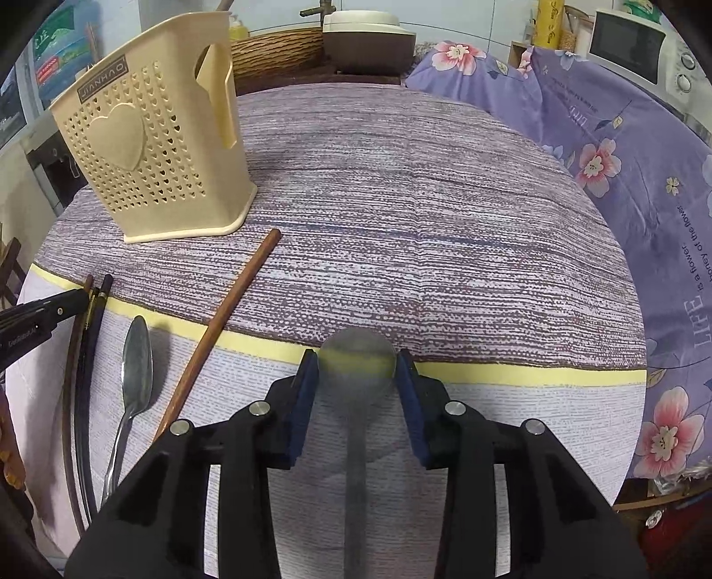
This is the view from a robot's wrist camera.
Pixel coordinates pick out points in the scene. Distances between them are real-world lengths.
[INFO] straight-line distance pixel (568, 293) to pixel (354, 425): 15.9 cm.
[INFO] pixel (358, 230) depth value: 18.2 cm.
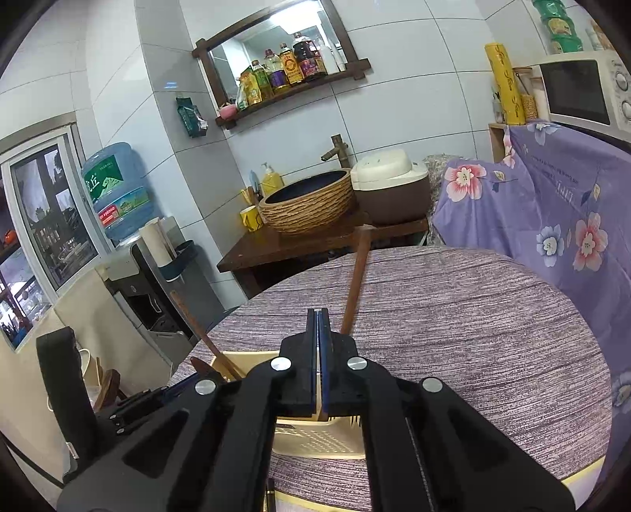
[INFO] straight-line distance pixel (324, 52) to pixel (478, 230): 90.0 cm.
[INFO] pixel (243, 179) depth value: 120.5 cm.
